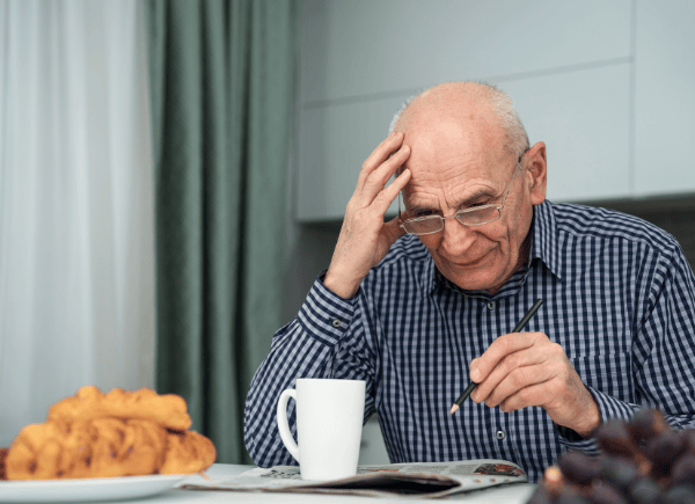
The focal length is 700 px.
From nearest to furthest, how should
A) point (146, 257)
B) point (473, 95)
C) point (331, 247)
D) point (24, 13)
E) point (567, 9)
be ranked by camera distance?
point (473, 95) → point (24, 13) → point (146, 257) → point (567, 9) → point (331, 247)

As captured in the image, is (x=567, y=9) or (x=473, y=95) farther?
(x=567, y=9)

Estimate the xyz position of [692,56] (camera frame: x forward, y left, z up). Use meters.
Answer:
(2.12, -1.05, 0.59)

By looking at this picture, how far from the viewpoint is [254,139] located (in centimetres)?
239

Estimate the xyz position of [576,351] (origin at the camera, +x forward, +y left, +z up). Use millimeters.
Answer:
(1223, -401, -175)

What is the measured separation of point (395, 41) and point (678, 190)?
3.70ft

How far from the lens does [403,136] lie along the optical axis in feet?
3.93

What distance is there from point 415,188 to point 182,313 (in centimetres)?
105

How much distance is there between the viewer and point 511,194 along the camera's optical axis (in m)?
1.18

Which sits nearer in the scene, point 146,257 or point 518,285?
point 518,285

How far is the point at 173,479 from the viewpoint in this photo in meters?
0.64

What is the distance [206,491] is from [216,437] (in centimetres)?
142

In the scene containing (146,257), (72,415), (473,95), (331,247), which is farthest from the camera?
(331,247)

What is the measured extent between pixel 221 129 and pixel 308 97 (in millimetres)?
675

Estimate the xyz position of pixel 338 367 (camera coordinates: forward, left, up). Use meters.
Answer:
(1.29, 0.02, -0.21)

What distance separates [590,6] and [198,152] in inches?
52.9

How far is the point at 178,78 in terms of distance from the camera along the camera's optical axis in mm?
2039

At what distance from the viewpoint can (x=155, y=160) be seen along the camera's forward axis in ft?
6.36

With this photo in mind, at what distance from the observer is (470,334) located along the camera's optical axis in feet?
4.26

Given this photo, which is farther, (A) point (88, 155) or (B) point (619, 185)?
(B) point (619, 185)

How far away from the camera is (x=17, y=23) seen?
160 centimetres

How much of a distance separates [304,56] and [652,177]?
139 centimetres

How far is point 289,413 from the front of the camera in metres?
1.16
